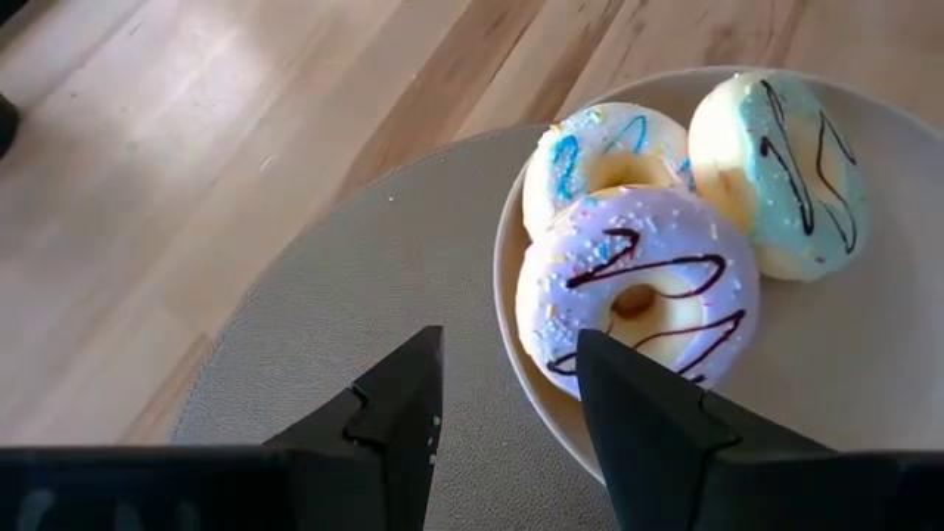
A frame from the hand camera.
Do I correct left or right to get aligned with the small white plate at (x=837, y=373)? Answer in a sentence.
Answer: The lateral correction needed for the small white plate at (x=837, y=373) is to the right.
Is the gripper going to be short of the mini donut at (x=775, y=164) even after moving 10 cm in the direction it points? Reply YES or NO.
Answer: NO
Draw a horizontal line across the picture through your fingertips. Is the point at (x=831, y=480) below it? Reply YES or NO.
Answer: YES.
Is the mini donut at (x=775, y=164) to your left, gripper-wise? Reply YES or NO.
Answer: NO
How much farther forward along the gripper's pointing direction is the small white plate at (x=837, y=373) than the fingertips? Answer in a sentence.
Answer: The approach-axis offset between the TCP and the small white plate at (x=837, y=373) is 6.7 cm.
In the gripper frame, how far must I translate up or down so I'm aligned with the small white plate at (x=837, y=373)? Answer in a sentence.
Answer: The TCP, moving up or down in the gripper's frame to center on the small white plate at (x=837, y=373), needs to go 4.8 cm down.
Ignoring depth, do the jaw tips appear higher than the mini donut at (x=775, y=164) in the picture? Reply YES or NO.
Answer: NO.
